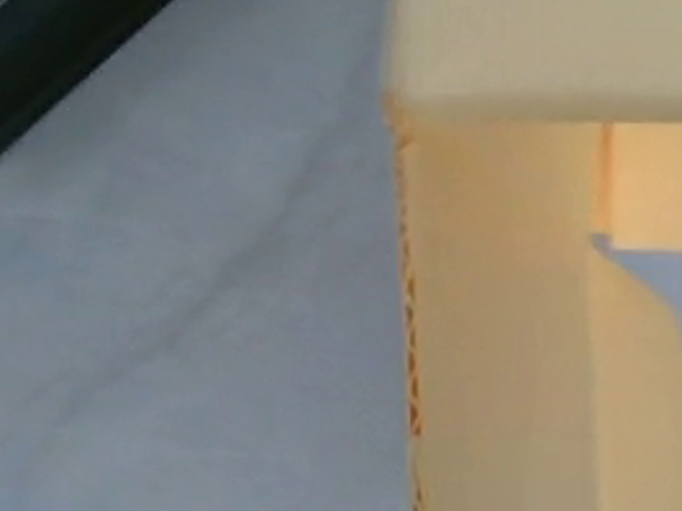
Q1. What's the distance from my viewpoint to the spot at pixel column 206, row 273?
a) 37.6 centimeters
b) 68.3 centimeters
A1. a) 37.6 centimeters

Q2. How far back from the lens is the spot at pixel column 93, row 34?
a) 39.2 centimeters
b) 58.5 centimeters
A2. a) 39.2 centimeters

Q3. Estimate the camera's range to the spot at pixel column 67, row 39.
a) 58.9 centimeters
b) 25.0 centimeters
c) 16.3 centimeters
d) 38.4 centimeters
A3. d) 38.4 centimeters

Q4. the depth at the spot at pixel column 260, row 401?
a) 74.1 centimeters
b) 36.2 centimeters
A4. b) 36.2 centimeters

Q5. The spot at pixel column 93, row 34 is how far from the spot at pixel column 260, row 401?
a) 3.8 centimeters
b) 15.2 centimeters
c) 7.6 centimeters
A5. b) 15.2 centimeters

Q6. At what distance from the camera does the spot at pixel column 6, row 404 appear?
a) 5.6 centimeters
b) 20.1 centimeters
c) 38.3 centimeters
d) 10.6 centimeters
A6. c) 38.3 centimeters

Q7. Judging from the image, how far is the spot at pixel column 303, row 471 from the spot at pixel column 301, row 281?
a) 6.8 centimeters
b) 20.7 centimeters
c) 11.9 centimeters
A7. a) 6.8 centimeters

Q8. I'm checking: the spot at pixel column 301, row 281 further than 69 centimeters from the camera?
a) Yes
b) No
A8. b) No

